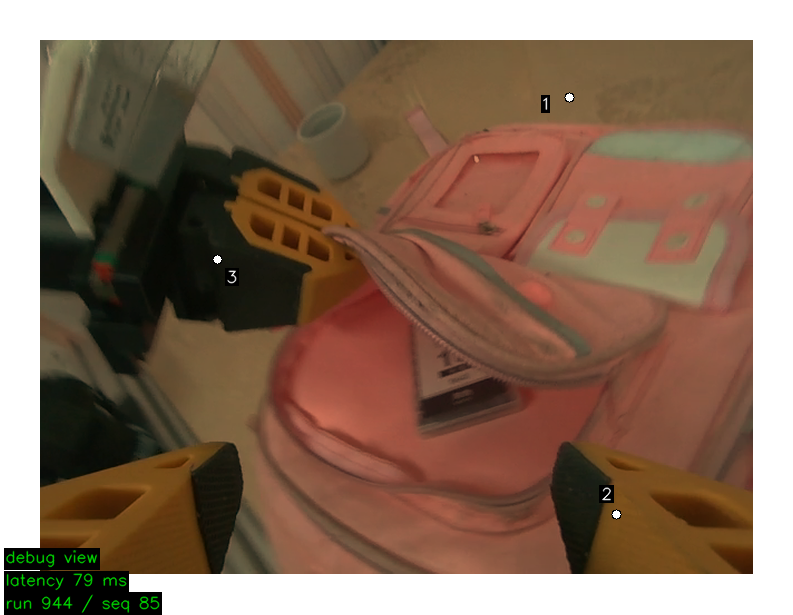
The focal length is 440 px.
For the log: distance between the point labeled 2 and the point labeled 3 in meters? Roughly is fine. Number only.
0.14

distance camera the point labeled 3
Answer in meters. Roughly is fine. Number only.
0.15

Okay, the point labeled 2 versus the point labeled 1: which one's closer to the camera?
point labeled 2

